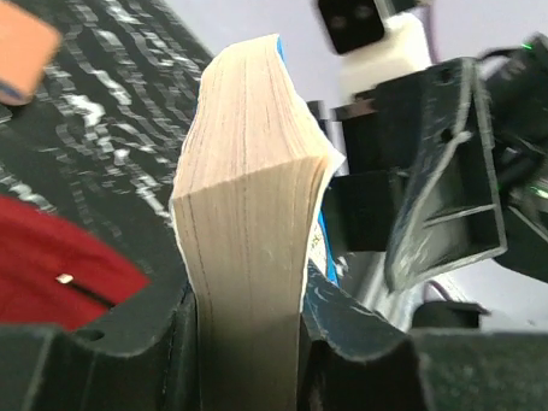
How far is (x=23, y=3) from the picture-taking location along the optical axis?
498 mm

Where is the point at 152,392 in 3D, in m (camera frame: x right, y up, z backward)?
(-0.016, -0.024, -0.061)

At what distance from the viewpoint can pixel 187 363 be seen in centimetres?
8.7

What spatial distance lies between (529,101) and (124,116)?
1.283 feet

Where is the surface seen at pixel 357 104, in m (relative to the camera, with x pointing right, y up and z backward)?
(0.052, 0.064, -0.296)

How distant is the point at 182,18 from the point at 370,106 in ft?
1.615

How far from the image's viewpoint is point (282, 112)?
99 millimetres

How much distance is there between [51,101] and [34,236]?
18.2 cm

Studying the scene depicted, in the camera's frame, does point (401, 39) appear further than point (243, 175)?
Yes

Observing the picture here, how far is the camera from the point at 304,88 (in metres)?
0.716

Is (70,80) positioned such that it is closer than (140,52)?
Yes

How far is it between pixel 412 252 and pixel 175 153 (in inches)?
14.56

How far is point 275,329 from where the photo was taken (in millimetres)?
94

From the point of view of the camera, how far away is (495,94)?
30.8cm

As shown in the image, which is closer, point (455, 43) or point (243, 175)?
point (243, 175)

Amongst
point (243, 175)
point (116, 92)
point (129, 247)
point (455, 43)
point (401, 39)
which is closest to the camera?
point (243, 175)

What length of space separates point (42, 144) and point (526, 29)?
0.571m

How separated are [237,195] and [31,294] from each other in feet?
0.942

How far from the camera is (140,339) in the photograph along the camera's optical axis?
0.072 meters

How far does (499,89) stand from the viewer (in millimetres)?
306

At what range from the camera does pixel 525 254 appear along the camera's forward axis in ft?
1.071

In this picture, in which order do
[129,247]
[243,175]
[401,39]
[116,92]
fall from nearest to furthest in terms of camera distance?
[243,175]
[401,39]
[129,247]
[116,92]

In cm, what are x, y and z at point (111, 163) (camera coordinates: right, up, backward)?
(-16.5, 4.3, -46.7)
